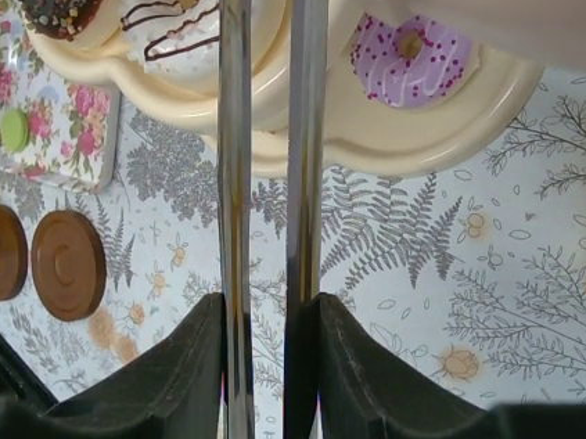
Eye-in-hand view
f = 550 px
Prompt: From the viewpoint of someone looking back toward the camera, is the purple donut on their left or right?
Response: Left

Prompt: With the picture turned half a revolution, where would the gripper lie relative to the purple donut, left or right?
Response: Right

